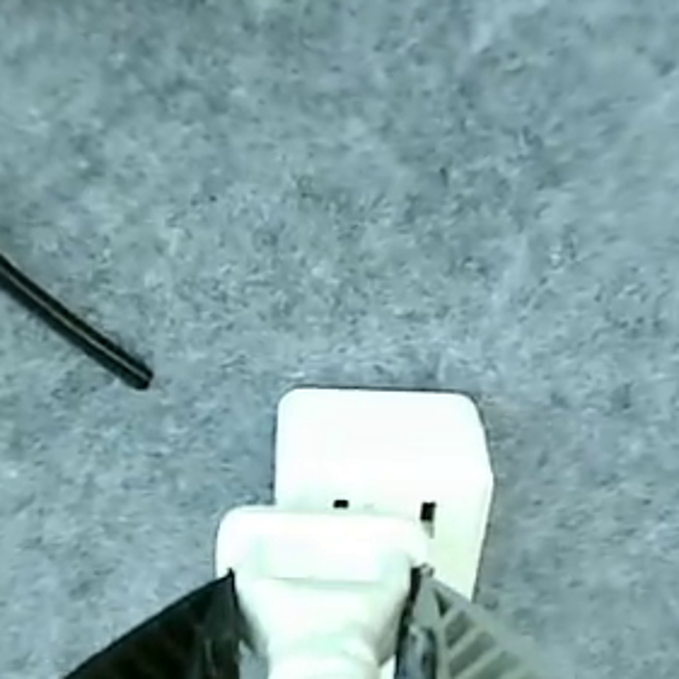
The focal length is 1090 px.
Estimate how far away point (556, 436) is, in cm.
17.0
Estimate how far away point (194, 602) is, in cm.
13.1
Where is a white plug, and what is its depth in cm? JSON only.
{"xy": [310, 561], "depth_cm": 14.0}
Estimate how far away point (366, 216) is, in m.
0.15
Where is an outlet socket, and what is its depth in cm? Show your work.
Position in the image: (378, 448)
Edge pixels: (273, 480), (490, 496)
Size in the image = √((490 − 273)² + (496 − 480)²) = 218 px
Real size ≈ 3.0 cm
Depth = focal length × real size / size in the image = 1090 × 3.0 / 218 = 15.0 cm
